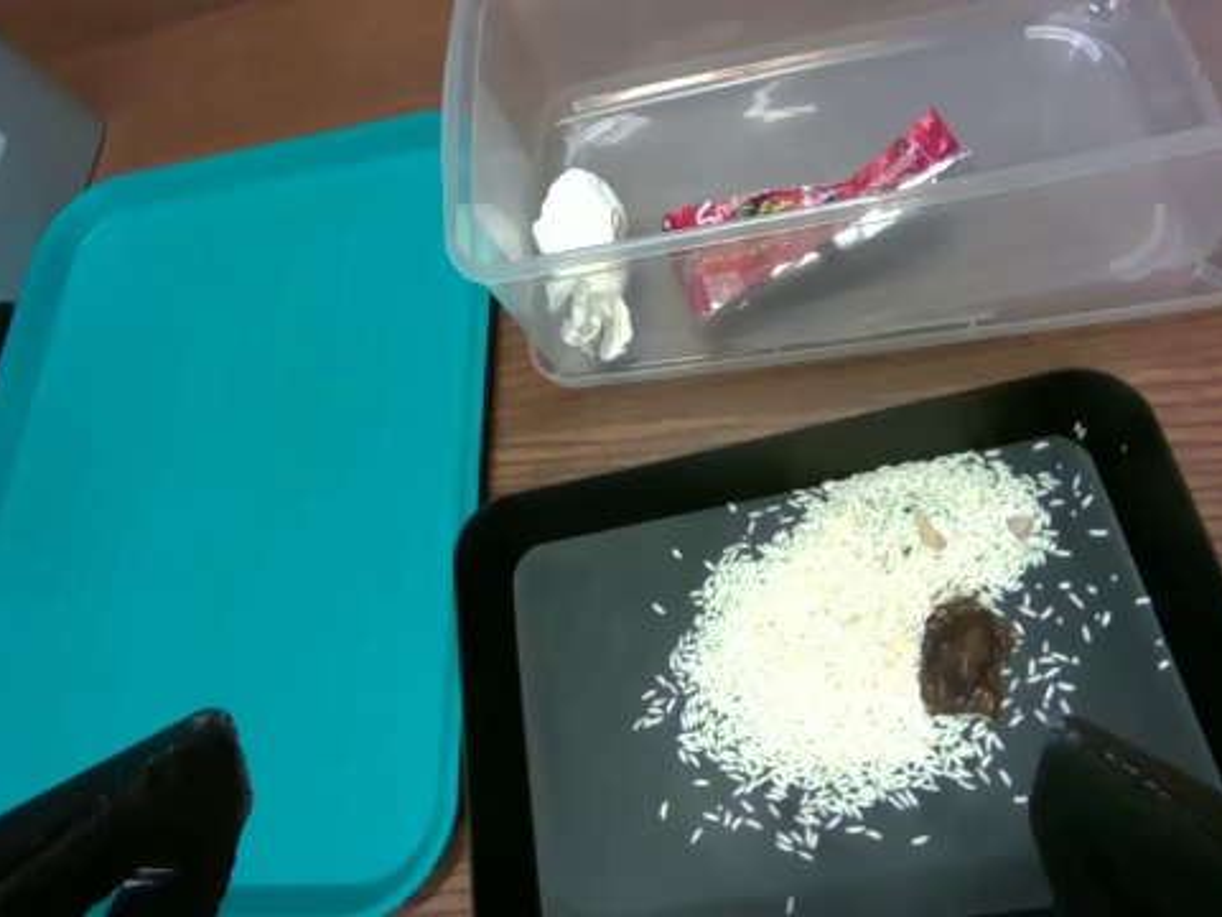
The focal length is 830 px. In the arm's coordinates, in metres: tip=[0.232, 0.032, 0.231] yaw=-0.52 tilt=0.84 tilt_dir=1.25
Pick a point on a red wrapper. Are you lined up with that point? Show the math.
Red wrapper: at (808, 210)
Where the gripper would land if lowered vertically: (767, 784)
Offset right in the picture ~ 0.030 m
Offset up in the picture ~ 0.182 m
Picture right, in the arm's axes = (cos(yaw), sin(yaw)) = (cos(-0.52), sin(-0.52)) = (0.868, -0.497)
Picture up, in the arm's axes = (-sin(yaw), cos(yaw)) = (0.497, 0.868)
Move = offset right * picture right + offset up * picture up = 0.030 * (0.868, -0.497) + 0.182 * (0.497, 0.868) = (0.116, 0.143) m
Goal = tip + move = (0.232, 0.032) + (0.116, 0.143) = (0.348, 0.175) m
Distance to move = sqrt(0.116**2 + 0.143**2) = 0.184 m
Lined up (within 0.02 m)? 0.184 >= 0.02, so no
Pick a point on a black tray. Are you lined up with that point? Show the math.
Black tray: at (589, 762)
Where the gripper would land if lowered vertically: (767, 784)
Offset right in the picture ~ -0.070 m
Offset up in the picture ~ 0.007 m
Picture right, in the arm's axes = (cos(yaw), sin(yaw)) = (cos(-0.52), sin(-0.52)) = (0.868, -0.497)
Picture up, in the arm's axes = (-sin(yaw), cos(yaw)) = (0.497, 0.868)
Move = offset right * picture right + offset up * picture up = -0.070 * (0.868, -0.497) + 0.007 * (0.497, 0.868) = (-0.057, 0.041) m
Goal = tip + move = (0.232, 0.032) + (-0.057, 0.041) = (0.175, 0.073) m
Distance to move = sqrt((-0.057)**2 + 0.041**2) = 0.070 m
Lined up (within 0.02 m)? 0.070 >= 0.02, so no
